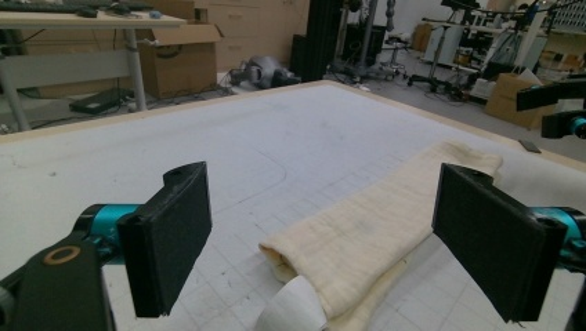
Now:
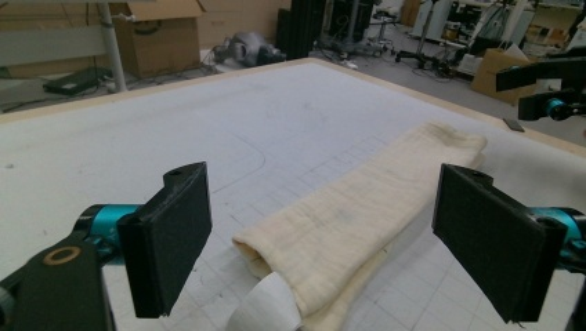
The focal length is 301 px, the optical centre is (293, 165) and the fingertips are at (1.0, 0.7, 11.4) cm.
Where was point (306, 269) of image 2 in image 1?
[329, 274]
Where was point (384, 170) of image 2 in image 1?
[402, 185]
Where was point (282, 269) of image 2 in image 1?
[307, 273]
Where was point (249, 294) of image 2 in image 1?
[276, 295]
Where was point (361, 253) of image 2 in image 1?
[382, 261]
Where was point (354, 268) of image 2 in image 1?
[376, 275]
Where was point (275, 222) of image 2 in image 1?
[299, 230]
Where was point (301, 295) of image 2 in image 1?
[326, 298]
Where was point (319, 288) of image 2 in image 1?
[343, 293]
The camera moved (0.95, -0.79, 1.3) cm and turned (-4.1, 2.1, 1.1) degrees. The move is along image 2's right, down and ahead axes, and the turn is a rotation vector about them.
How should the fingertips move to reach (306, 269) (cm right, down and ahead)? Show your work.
In image 1: (329, 274)
Lens distortion: small
With the camera's turn undone = (329, 274) rotated by (4.1, -2.1, -1.1) degrees = (319, 249)
Shift in y = 249 - 269 = -20 px
Pixels from centre = 249 - 165 = 84 px
Depth = (focal length · move down - pixels from centre · move ahead) / shift = (301 · (-0.79) - 84 · 1.3) / (-20) = (-237.79 - 109.2) / (-20) = -346.99 / (-20) = 17.3 cm
Right of the camera = (x - centre x) · depth / focal length = (306 - 293) · 17.3 / 301 = 0.7 cm
Down from the camera = (y - centre y) · depth / focal length = (269 - 165) · 17.3 / 301 = 6.0 cm
From the fingertips = (right, down, depth) - fingertips = (0.7, 6.0, 17.3) - (1.0, 0.7, 11.4) = (-0.3, 5.3, 5.9) cm
Between the fingers? no
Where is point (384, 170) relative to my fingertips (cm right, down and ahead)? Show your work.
In image 1: (402, 185)
Lens distortion: small
With the camera's turn undone = (402, 185) rotated by (4.1, -2.1, -1.1) degrees = (390, 161)
Shift in y = 161 - 170 = -9 px, too small to triangulate
Depth by eye ≈ 27.9 cm
Right of the camera = (x - centre x) · depth / focal length = (384 - 293) · 27.9 / 301 = 8.4 cm
Down from the camera = (y - centre y) · depth / focal length = (170 - 165) · 27.9 / 301 = 0.5 cm
From the fingertips = (right, down, depth) - fingertips = (8.4, 0.5, 27.9) - (1.0, 0.7, 11.4) = (7.4, -0.2, 16.5) cm
Between the fingers? no
